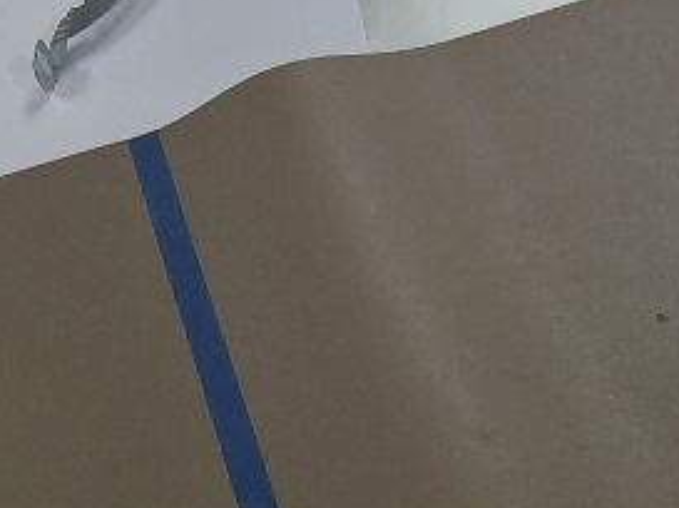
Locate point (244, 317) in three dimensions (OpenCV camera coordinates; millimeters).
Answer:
(-27, 18, 330)

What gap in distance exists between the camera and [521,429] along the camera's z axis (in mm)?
306

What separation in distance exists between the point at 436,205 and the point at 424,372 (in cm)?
5.6

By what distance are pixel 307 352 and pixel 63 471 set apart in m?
0.07

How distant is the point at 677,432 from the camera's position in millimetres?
303

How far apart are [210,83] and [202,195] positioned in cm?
15.8

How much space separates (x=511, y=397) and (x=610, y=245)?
57mm

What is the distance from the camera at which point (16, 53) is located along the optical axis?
0.53 meters

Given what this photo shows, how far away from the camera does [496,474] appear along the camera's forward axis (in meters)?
0.30

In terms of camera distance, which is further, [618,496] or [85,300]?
[85,300]

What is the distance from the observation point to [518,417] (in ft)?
1.01

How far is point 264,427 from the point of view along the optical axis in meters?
0.31

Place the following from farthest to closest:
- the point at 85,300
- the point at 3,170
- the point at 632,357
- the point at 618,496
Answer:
the point at 3,170 → the point at 85,300 → the point at 632,357 → the point at 618,496

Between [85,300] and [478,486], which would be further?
[85,300]

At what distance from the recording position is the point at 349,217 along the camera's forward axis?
346 mm

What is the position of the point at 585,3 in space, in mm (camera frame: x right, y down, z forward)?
(80, -81, 388)

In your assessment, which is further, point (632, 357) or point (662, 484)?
point (632, 357)

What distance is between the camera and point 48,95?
20.07 inches

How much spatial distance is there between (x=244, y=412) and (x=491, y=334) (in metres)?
0.07

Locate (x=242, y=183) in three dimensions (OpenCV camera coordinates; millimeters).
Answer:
(-30, -22, 356)

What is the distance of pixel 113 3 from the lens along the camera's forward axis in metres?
0.52

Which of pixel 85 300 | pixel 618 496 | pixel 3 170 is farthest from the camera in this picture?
pixel 3 170

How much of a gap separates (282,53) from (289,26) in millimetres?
15
